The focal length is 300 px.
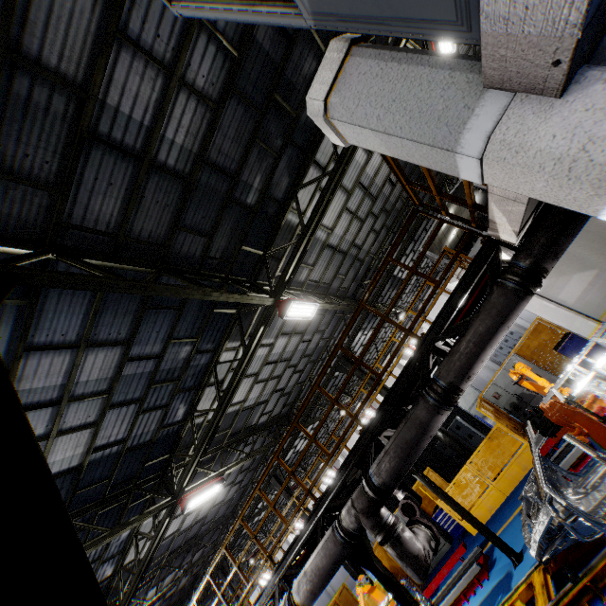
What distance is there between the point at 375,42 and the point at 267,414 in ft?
47.5

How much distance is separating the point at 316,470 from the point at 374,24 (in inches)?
1440

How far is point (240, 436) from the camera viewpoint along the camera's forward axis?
1391 cm

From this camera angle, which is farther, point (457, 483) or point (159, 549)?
point (159, 549)

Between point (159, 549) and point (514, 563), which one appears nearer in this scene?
point (514, 563)

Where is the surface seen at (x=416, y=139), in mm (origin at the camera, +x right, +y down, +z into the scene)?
(759, -1095, 2031)

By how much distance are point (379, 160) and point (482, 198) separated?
8910 mm

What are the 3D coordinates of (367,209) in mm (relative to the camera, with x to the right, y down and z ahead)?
(2555, -3675, 11938)

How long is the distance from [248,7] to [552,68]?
2129mm

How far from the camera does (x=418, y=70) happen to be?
6.48 ft

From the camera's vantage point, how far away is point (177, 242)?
6.51 metres

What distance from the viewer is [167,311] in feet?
23.7

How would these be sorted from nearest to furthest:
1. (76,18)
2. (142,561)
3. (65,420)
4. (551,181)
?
1. (551,181)
2. (76,18)
3. (65,420)
4. (142,561)

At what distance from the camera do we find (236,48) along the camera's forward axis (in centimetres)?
540

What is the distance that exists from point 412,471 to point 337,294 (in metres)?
7.48

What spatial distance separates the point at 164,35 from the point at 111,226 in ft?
10.1

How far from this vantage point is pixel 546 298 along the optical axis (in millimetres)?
10172

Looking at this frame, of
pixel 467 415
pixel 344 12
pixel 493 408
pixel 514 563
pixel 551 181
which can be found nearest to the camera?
pixel 551 181

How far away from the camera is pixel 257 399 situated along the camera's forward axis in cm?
1328

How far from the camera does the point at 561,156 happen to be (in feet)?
5.14

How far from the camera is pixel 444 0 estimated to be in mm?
1413

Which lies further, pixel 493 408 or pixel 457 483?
pixel 493 408

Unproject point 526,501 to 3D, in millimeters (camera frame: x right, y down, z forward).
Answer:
(4905, 4345, 6637)
